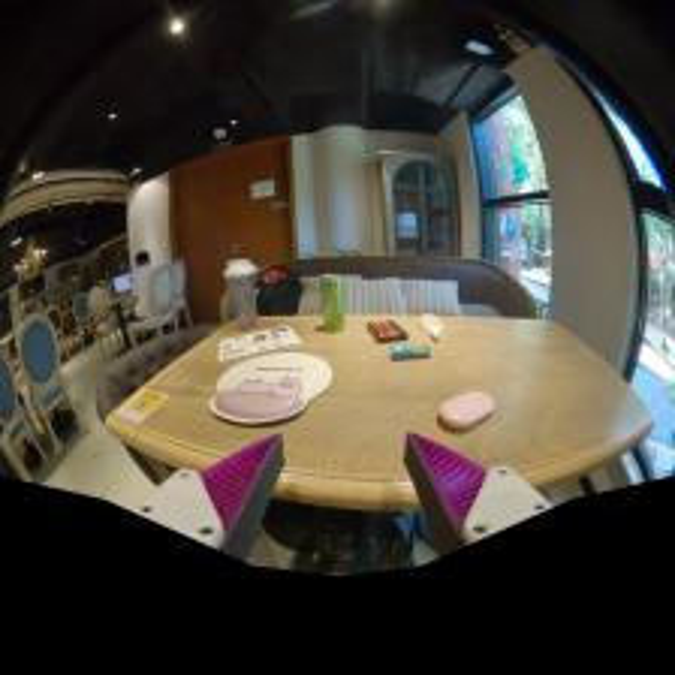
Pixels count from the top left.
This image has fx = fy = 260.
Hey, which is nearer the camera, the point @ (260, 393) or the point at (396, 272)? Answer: The point @ (260, 393).
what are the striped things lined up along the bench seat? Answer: cushions
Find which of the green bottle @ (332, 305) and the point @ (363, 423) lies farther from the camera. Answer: The green bottle.
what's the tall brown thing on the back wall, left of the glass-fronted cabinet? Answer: a wooden door
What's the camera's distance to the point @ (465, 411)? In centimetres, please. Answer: About 34.0 cm.
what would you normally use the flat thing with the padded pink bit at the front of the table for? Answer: it's for moving a computer mouse on while resting your wrist.
